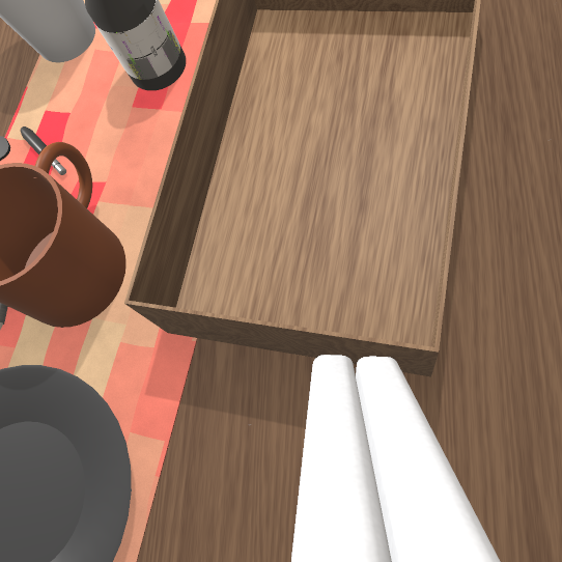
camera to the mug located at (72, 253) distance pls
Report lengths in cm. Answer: 37.1 centimetres
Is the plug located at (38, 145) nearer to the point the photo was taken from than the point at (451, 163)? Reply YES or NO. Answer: NO
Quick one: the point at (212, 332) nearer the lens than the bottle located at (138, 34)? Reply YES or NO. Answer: YES
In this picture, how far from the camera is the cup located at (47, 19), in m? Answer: 0.478 metres
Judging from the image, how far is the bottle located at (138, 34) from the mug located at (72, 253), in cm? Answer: 18.8 centimetres
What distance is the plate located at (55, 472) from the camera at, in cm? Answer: 39.1 centimetres
